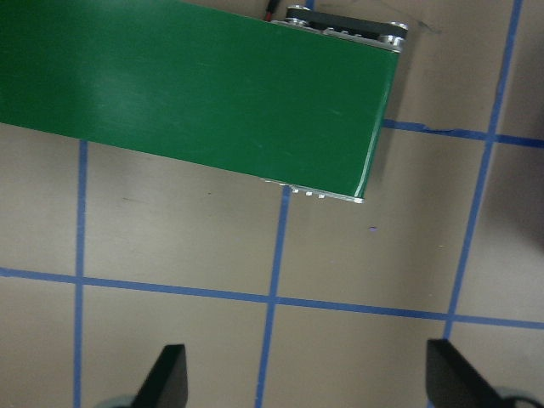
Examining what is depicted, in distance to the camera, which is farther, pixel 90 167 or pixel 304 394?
pixel 304 394

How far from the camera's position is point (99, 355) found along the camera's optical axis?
52.1 cm

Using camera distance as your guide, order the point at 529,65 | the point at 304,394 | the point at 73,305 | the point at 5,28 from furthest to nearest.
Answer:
the point at 304,394, the point at 73,305, the point at 529,65, the point at 5,28

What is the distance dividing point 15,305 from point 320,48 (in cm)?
49.0

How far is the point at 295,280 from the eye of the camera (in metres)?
0.508

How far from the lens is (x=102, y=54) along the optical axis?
38.6cm

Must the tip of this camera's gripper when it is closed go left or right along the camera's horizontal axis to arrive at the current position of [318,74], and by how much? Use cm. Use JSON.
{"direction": "right", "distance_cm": 3.1}

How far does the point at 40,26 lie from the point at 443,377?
44.3 centimetres

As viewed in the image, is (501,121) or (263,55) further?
(501,121)

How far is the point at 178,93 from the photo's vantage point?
0.395m

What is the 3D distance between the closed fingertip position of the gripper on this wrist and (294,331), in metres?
0.380

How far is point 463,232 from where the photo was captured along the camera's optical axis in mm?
502

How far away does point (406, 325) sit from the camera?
525 mm

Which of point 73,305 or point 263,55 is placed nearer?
point 263,55

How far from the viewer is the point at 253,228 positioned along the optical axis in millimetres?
492

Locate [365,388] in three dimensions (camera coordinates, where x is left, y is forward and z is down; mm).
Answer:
(-123, 542, 258)

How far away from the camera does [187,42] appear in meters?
0.386

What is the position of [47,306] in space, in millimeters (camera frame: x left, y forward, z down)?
(297, 506, 136)

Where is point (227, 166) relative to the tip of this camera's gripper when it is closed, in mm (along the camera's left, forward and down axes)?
(63, 249, -97)

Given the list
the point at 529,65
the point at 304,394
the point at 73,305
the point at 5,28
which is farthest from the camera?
the point at 304,394

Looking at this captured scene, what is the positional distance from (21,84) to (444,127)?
1.527 feet

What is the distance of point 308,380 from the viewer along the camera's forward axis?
53.7 cm

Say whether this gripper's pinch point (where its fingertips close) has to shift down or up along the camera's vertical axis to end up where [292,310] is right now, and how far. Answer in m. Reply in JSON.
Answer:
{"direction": "down", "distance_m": 0.084}

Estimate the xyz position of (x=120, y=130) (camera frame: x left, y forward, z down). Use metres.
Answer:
(0.160, 0.400, -0.072)

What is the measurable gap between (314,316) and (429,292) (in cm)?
15.5

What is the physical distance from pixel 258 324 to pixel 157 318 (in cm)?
13.2

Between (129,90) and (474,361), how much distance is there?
554 mm
